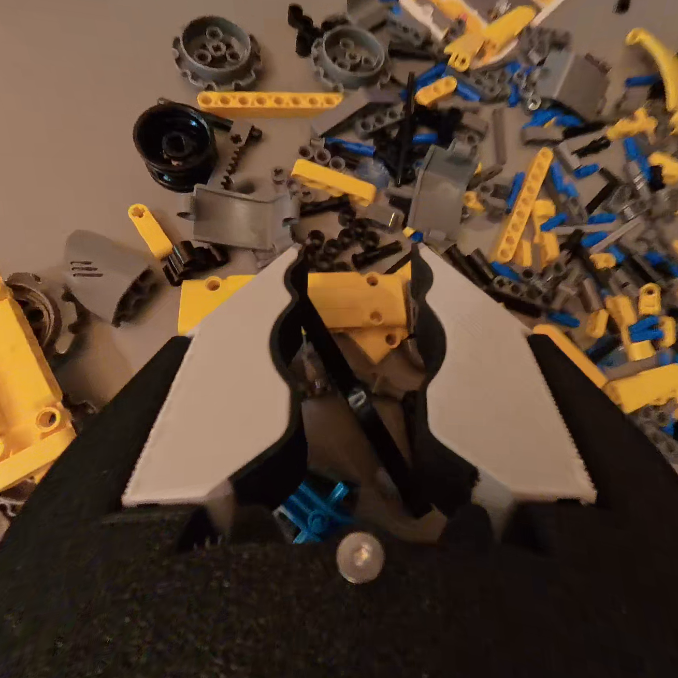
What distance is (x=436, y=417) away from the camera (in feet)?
0.249

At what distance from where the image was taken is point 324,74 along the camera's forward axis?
0.617ft

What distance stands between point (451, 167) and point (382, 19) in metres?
0.093

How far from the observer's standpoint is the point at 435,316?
99 millimetres

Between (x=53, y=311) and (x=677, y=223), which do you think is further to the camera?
(x=677, y=223)

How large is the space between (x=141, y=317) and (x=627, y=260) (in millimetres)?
230

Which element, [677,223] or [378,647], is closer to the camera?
[378,647]

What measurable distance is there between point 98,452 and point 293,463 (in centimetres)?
3.2

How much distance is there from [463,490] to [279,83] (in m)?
0.200

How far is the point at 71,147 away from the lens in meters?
0.175

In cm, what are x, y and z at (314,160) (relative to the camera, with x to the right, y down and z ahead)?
(-1.1, -8.4, 18.5)

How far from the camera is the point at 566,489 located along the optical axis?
65mm

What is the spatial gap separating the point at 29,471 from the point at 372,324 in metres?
0.119

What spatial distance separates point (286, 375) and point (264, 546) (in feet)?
0.112

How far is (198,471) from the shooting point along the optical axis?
70 millimetres

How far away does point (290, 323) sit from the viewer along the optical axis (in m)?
0.102

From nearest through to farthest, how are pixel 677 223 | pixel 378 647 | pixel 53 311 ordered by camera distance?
pixel 378 647
pixel 53 311
pixel 677 223

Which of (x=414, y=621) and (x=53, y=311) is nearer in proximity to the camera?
(x=414, y=621)

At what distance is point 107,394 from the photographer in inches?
6.53

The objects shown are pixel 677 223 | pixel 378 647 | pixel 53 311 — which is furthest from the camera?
pixel 677 223

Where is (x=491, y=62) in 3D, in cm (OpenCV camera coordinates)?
(8.5, -15.3, 20.8)

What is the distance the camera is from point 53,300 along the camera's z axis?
15.6 cm

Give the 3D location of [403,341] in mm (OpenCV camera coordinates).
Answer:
(29, 0, 179)
